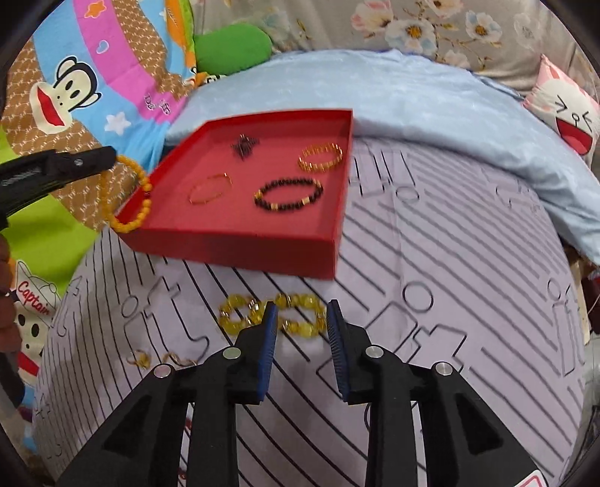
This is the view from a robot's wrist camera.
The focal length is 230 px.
Distance between point <350, 74> and point <320, 277> please
[a] 22.8 inches
[b] 10.6 inches
a

Distance between point <248, 364> and point <319, 63> please
[a] 76.2 inches
[b] 34.9 inches
b

Distance between point <331, 98> and point <373, 135> please
[a] 2.3 inches
[b] 5.0 inches
b

depth of point <373, 135> relative to point <208, 323>, how much more
[a] 1.3 inches
[b] 5.0 inches
[c] 2.6 inches
b

quick q: point <248, 364> farther from cam than point <350, 74>?
[a] Yes
[b] No
b

Compare the depth of point <331, 98> and point <319, 63>; which is closer to the camera?
[a] point <319, 63>
[b] point <331, 98>
b

Distance of point <320, 277> from the lens?
[a] 52.2 inches
[b] 7.0 inches
[c] 26.7 inches
[d] 13.6 inches
b

